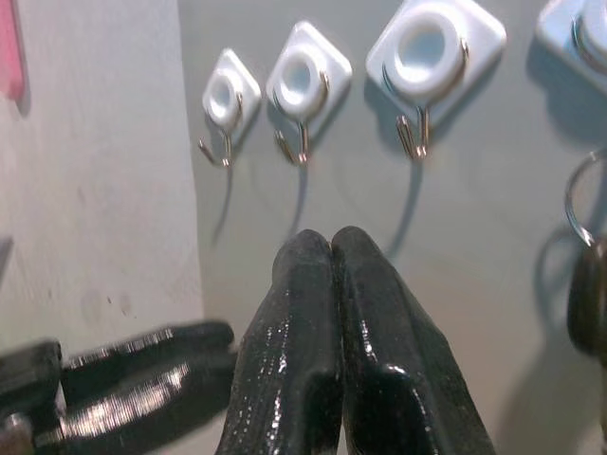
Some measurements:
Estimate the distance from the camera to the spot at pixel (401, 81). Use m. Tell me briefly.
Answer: I'd estimate 0.140 meters.
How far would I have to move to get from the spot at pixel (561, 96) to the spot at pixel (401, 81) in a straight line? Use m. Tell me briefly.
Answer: About 0.051 meters apart.
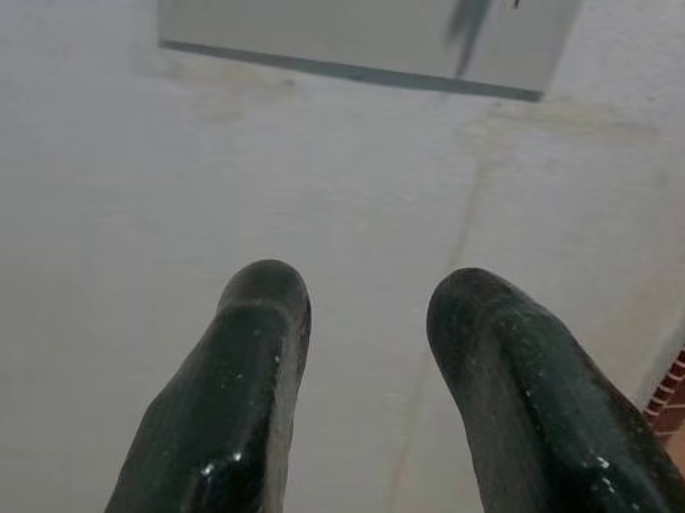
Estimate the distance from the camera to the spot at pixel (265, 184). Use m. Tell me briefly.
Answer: I'd estimate 0.411 meters.
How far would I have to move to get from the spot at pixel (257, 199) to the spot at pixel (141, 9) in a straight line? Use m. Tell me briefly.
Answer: About 0.152 meters apart.
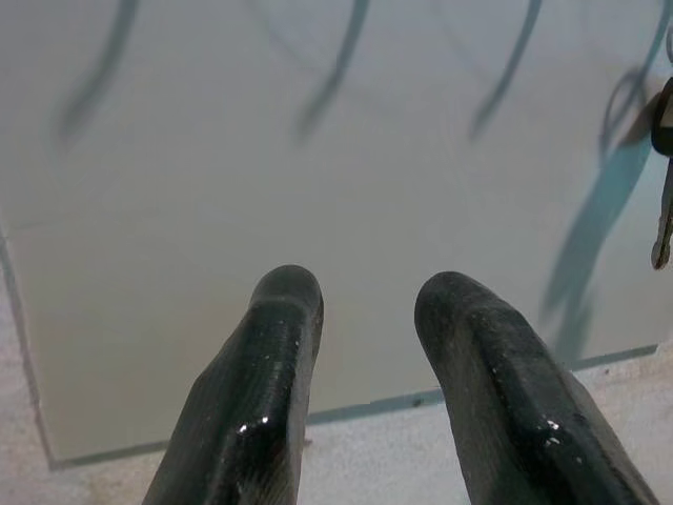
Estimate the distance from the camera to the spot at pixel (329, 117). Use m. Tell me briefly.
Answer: I'd estimate 0.133 meters.
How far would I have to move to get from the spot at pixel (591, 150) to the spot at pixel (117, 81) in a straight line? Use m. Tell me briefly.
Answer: About 0.173 meters apart.
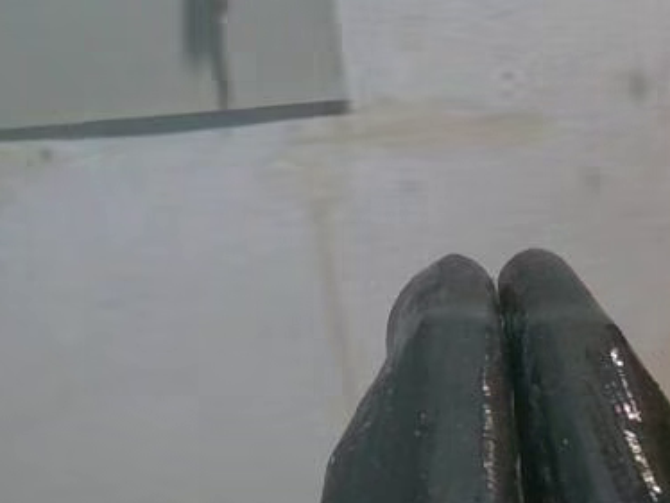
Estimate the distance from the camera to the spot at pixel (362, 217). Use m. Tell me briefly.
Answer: I'd estimate 0.461 meters.
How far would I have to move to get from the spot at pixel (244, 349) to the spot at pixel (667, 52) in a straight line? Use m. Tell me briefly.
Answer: About 0.334 meters apart.
